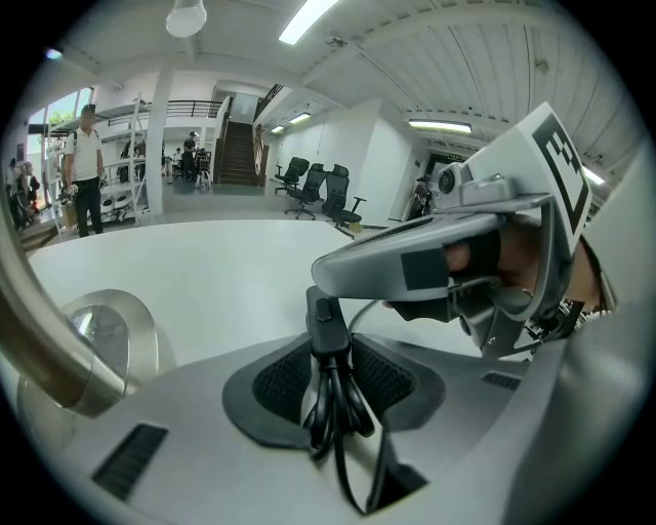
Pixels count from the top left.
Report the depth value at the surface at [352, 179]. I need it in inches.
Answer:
Depth: 118 in.
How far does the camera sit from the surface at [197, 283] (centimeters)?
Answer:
Roughly 14 cm.
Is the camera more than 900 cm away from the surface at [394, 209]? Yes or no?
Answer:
no
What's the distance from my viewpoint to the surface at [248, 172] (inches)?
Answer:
That's 169 in.
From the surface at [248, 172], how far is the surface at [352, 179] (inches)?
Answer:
Best guess: 140 in.
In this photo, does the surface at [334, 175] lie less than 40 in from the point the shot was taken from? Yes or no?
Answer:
no
